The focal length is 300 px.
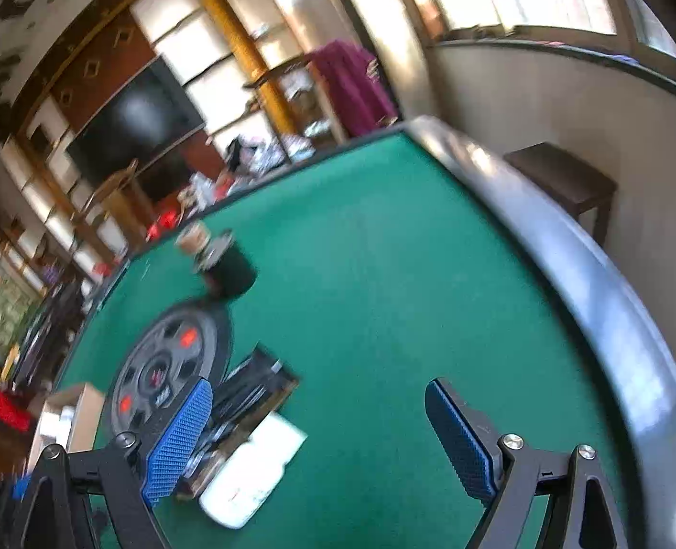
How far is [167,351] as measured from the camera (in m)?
0.31

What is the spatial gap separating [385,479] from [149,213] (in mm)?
1426

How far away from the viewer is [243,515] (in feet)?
0.41

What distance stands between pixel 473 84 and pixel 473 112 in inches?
6.92

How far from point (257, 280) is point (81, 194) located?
2948 millimetres

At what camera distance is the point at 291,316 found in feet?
0.89

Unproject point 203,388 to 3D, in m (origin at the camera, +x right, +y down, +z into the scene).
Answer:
(-0.049, 0.041, 0.094)

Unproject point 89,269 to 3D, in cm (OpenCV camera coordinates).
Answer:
(-261.0, -11.5, 228.9)

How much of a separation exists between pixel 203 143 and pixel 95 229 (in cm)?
152.3

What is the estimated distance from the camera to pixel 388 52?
1309 millimetres

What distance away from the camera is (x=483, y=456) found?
2.39 inches

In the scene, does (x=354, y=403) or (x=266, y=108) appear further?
(x=266, y=108)

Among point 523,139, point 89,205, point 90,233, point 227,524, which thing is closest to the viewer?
point 227,524

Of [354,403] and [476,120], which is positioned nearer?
[354,403]

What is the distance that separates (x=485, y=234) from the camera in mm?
251

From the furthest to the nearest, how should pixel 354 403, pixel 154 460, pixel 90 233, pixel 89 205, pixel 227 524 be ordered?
pixel 90 233 → pixel 89 205 → pixel 354 403 → pixel 227 524 → pixel 154 460

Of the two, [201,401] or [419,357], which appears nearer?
[201,401]

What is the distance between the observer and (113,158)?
67.97 inches

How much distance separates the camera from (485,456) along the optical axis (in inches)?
2.39

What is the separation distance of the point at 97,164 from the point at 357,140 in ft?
7.93

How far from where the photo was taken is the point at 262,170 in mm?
1707

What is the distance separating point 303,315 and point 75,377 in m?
0.52

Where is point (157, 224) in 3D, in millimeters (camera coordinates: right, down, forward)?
(-863, -259, 1210)
